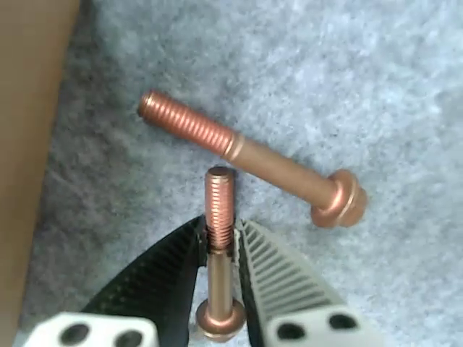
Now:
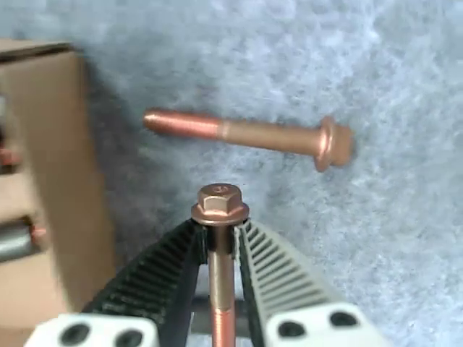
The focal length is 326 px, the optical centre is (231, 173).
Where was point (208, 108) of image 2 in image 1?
[222, 114]
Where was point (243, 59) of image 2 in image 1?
[290, 77]
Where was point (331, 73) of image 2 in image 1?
[371, 128]
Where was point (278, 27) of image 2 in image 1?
[345, 57]
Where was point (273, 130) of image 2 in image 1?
[290, 169]
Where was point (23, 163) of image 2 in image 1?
out of view
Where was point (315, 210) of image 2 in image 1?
hidden
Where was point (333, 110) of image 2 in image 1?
[352, 165]
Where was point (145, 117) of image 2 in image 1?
[145, 100]
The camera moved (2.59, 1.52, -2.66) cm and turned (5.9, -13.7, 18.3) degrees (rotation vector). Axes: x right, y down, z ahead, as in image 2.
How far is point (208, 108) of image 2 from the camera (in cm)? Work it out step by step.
In image 1: (222, 114)
Lens distortion: small
Without the rotation = (222, 114) rotated by (-5.9, 13.7, -18.3) degrees = (286, 140)
Shift in x = 286 - 208 = 78 px
Pixels from centre = 286 - 231 = 55 px
Depth = (focal length * move right - pixels from centre * move ahead) / shift = (326 * 2.59 - 55 * (-2.66)) / 78 = (844.34 - (-146.3)) / 78 = 990.64 / 78 = 12.7 cm
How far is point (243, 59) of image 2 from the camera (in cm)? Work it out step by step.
In image 1: (290, 77)
Lens distortion: small
Without the rotation = (290, 77) rotated by (-5.9, 13.7, -18.3) degrees = (341, 81)
Shift in x = 341 - 243 = 98 px
Pixels from centre = 341 - 231 = 110 px
Depth = (focal length * move right - pixels from centre * move ahead) / shift = (326 * 2.59 - 110 * (-2.66)) / 98 = (844.34 - (-292.6)) / 98 = 1136.94 / 98 = 11.6 cm
